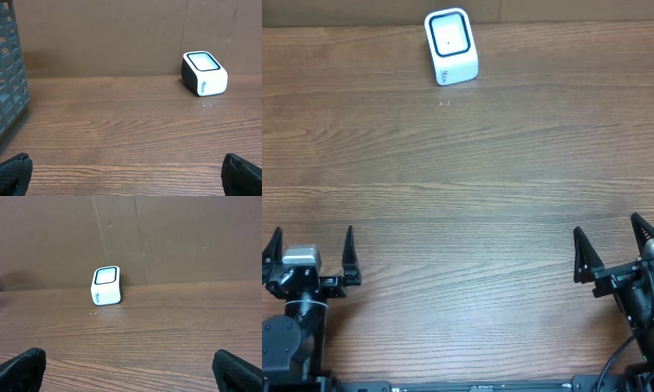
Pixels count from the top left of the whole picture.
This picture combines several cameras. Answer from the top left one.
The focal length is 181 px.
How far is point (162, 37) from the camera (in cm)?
56.6
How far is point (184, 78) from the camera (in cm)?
53.3
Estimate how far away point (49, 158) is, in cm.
31.5
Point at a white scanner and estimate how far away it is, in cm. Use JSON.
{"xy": [204, 73], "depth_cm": 46.5}
